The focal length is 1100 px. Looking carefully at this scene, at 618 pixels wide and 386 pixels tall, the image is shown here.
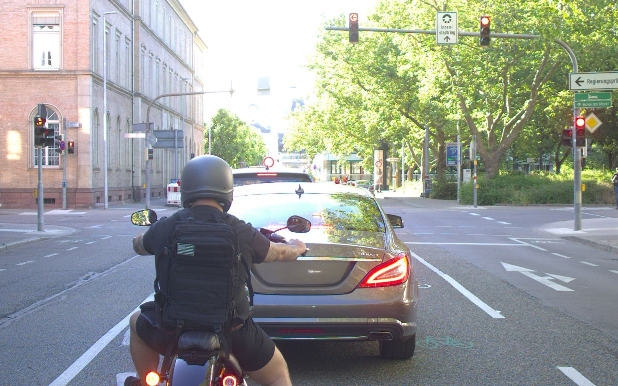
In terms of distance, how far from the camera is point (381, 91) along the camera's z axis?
7204cm

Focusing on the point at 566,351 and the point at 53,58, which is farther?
the point at 53,58

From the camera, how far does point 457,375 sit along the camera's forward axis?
27.8 feet

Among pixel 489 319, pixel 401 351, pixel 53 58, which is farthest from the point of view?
pixel 53 58

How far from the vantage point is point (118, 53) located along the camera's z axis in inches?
2121

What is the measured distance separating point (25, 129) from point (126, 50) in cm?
868

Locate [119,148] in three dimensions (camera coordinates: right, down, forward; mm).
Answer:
(-9150, -1957, 53861)

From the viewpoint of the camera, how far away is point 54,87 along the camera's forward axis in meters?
48.4

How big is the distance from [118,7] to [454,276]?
39644mm

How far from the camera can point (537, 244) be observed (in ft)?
82.5

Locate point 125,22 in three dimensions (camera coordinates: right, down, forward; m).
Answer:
(-9.05, -8.28, 55.11)

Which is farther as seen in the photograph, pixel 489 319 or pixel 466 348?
pixel 489 319

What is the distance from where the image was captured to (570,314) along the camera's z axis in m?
12.3

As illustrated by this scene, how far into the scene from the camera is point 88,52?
48.3 metres

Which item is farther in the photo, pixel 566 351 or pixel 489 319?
pixel 489 319

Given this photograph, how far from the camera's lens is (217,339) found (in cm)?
496

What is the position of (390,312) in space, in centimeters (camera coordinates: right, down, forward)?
(60, 88, 792)

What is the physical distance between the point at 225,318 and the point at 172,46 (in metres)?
67.7

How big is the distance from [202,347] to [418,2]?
54.4 m

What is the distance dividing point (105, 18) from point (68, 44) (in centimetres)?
225

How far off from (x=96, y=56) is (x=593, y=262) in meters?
32.4

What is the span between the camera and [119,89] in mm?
53439

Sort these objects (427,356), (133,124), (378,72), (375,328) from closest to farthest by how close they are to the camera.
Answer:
1. (375,328)
2. (427,356)
3. (133,124)
4. (378,72)
